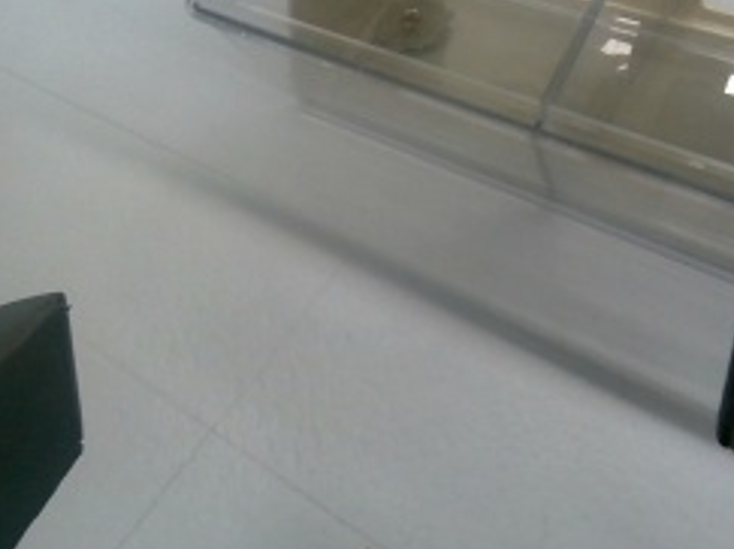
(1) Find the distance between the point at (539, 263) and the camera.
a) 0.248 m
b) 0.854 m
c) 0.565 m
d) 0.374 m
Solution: a) 0.248 m
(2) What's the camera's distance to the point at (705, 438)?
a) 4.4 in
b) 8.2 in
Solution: b) 8.2 in
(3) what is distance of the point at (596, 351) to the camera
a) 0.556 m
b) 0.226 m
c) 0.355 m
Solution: b) 0.226 m
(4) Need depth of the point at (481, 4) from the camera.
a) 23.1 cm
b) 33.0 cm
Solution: b) 33.0 cm
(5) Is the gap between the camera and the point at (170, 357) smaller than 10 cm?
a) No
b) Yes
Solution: a) No
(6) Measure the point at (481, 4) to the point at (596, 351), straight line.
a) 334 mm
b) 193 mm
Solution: b) 193 mm
